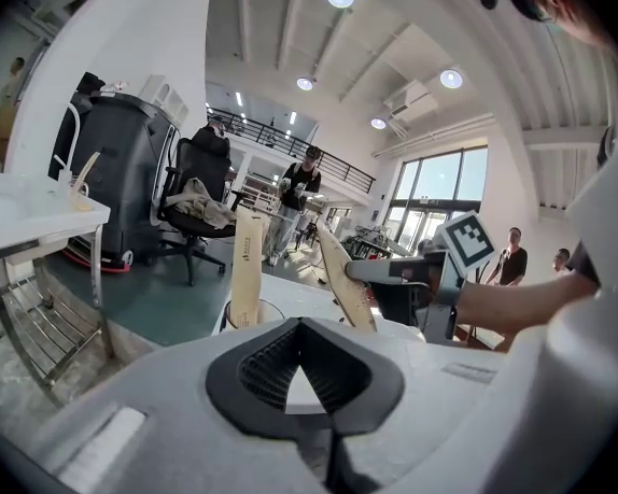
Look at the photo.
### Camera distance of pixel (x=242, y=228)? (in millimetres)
Close to 176 mm.

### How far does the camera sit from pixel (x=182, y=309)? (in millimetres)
Roughly 749 mm from the viewpoint.

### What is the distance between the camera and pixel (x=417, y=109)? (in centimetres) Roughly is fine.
Its depth is about 344 cm.

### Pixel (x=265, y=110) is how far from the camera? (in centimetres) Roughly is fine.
Estimated at 499 cm.

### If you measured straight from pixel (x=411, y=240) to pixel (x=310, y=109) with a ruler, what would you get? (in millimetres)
The distance is about 5861 mm.

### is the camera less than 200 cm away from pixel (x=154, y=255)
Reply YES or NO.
YES

